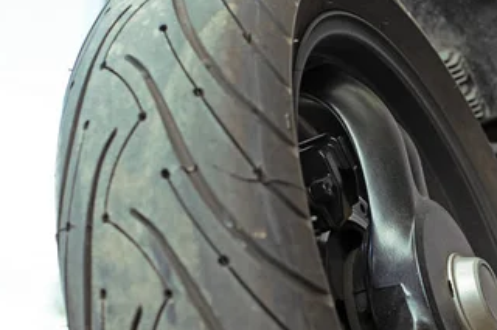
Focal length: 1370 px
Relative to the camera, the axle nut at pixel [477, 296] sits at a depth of 91 cm.
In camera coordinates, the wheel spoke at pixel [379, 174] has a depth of 94 cm.
